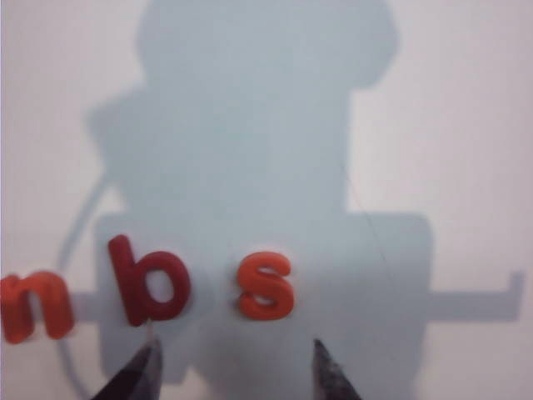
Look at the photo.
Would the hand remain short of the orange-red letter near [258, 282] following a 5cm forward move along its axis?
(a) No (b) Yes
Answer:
a
